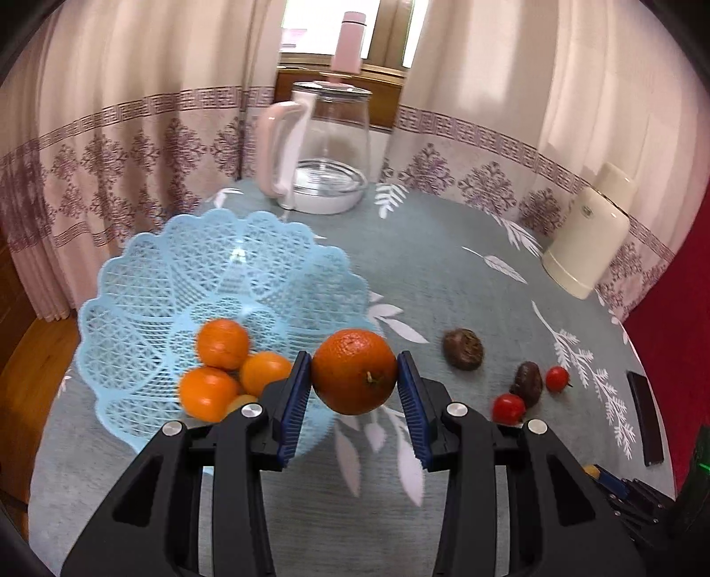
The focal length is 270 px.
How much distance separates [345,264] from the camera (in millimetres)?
220

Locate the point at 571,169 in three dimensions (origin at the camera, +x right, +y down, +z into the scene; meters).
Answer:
(0.536, -0.298, 0.457)

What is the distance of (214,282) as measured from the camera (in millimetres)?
233

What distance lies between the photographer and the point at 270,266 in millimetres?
245

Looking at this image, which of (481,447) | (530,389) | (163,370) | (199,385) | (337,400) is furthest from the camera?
(530,389)

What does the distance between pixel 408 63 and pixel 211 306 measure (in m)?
0.707

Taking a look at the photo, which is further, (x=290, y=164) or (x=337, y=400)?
(x=290, y=164)

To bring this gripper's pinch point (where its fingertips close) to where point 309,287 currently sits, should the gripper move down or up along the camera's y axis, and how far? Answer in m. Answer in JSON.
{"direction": "up", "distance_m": 0.038}

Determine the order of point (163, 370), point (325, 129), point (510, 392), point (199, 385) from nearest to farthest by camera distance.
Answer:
point (199, 385), point (163, 370), point (510, 392), point (325, 129)

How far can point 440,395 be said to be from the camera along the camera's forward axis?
88 mm

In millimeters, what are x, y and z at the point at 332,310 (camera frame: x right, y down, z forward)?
(-16, 15, 218)

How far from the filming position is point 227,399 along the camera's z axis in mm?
144

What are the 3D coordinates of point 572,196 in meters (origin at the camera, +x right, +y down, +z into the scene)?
(0.547, -0.235, 0.487)

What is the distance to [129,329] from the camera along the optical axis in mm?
159

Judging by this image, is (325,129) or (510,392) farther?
(325,129)

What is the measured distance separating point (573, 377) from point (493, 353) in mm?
126

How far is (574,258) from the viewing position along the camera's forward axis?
0.357m

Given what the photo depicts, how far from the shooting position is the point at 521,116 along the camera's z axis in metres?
0.409

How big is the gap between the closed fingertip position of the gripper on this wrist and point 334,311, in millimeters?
89

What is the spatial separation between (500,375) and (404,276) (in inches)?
6.00

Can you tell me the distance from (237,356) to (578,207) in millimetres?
534

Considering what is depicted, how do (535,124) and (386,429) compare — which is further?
(535,124)

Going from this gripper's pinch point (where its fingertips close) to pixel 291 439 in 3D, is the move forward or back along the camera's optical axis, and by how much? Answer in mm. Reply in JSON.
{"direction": "back", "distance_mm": 55}

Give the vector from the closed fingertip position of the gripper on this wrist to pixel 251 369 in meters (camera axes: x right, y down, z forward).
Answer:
(-0.063, 0.014, 0.027)

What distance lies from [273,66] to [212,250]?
0.466 meters

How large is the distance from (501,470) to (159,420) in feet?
0.813

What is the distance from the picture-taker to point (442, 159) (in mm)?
522
